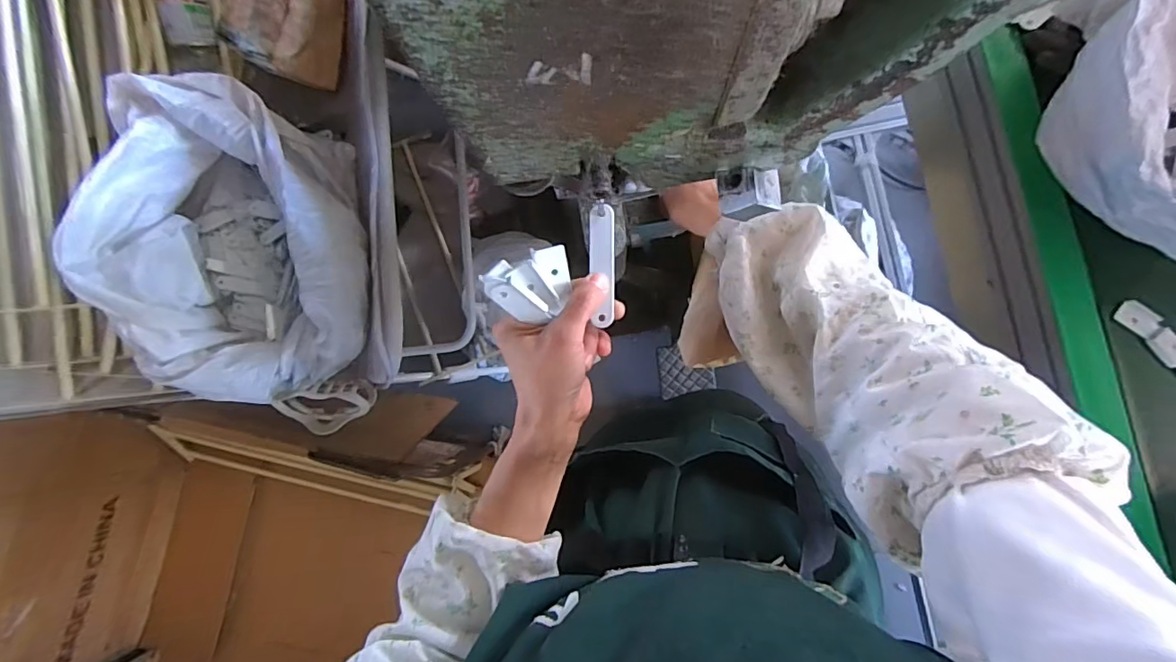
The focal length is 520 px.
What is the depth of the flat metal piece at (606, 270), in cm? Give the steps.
Edges: (601, 201), (601, 328)
Physical span ≈ 9.2 cm
Apparent span = 328 - 201 = 127 px
Depth = focal length · physical span / apparent span = 520 · 9.2 / 127 = 37.7 cm
